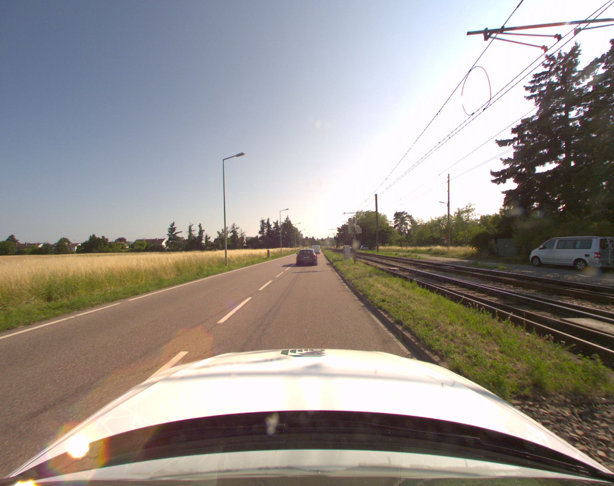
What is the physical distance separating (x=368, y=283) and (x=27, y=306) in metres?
9.63

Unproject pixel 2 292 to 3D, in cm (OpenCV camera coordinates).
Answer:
(-754, 122, 644)

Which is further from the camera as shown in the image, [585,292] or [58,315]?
[585,292]

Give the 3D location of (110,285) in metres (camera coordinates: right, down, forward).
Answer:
(-7.19, 1.56, 9.62)

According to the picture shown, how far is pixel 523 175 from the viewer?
3075 cm

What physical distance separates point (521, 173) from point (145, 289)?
37.0 meters

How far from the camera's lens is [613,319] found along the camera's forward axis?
5647 millimetres

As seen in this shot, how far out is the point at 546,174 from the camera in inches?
1060

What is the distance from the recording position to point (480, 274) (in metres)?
13.0

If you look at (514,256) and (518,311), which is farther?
(514,256)

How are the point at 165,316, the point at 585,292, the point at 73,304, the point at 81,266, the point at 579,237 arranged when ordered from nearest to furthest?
1. the point at 165,316
2. the point at 73,304
3. the point at 585,292
4. the point at 81,266
5. the point at 579,237

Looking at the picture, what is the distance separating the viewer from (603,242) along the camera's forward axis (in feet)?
52.2

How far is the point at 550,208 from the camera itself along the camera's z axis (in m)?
27.7

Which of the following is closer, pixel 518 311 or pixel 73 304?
pixel 518 311

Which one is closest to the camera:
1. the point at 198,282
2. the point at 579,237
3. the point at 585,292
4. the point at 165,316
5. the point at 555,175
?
the point at 165,316

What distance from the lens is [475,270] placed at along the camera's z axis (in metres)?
16.0

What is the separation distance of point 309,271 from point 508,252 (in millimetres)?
22036

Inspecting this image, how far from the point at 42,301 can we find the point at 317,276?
1098 centimetres

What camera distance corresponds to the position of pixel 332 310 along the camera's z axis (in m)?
6.65

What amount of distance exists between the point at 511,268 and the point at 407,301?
13650 millimetres

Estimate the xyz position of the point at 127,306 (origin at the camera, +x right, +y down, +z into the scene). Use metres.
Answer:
(-5.01, 1.74, 7.34)

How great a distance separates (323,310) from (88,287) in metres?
8.02

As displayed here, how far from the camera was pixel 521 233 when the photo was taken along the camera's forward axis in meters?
23.4
